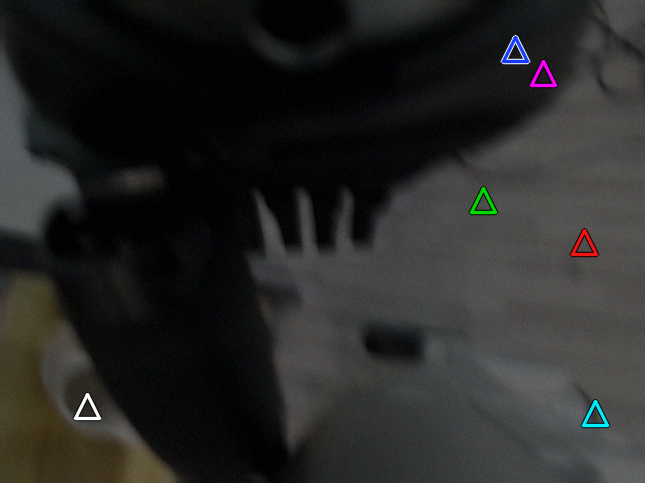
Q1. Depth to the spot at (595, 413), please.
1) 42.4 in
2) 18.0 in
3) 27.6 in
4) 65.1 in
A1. 2

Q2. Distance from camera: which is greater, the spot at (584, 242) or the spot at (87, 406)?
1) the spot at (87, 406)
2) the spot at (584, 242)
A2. 2

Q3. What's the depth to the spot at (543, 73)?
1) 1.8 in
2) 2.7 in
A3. 1

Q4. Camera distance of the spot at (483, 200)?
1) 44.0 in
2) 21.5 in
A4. 2

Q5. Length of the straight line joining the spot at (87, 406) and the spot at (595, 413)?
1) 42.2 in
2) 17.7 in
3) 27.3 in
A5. 3

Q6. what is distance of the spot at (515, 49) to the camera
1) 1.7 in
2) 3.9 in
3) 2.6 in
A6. 1

